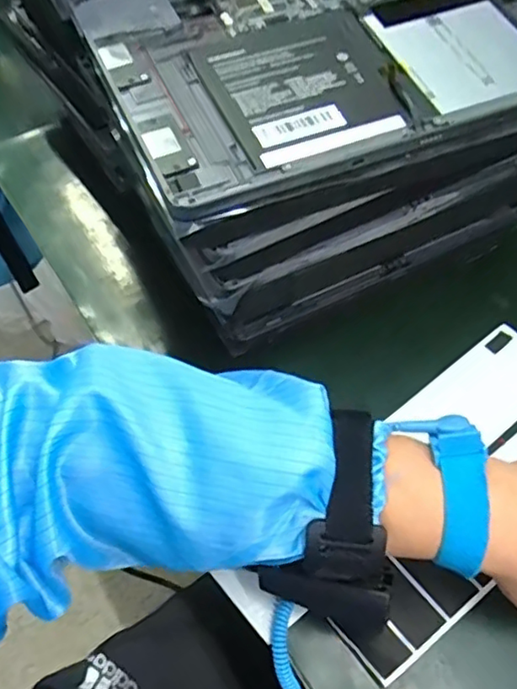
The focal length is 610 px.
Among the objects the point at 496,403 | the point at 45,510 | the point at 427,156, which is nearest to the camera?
the point at 45,510

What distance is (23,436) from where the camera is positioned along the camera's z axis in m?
0.268

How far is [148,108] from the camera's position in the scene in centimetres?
31.1

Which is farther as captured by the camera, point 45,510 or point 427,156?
point 427,156

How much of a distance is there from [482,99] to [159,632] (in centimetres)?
43.1

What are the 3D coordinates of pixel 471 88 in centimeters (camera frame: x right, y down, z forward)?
(10.7, -12.6, 32.0)

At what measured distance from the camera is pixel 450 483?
0.260 meters

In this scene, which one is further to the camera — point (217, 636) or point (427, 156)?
point (217, 636)

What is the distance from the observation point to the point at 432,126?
304 millimetres

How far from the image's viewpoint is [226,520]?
250 mm

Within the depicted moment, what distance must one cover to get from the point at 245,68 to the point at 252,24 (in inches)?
1.53

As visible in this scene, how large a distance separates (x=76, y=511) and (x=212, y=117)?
19.5cm

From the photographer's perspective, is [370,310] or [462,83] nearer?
[462,83]

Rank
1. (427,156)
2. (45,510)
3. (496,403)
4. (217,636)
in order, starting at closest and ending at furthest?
1. (45,510)
2. (427,156)
3. (496,403)
4. (217,636)

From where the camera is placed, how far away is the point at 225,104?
0.314m

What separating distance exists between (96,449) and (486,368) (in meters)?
0.275

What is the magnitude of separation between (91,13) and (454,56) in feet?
0.625

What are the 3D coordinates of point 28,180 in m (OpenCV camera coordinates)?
(-0.184, -0.128, 0.526)

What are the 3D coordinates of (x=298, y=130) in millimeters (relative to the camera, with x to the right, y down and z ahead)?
(19, -99, 303)

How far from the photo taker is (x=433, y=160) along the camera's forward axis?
11.97 inches

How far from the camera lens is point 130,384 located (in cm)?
26.7

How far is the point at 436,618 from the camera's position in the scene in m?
0.322

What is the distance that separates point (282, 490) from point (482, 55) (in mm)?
249
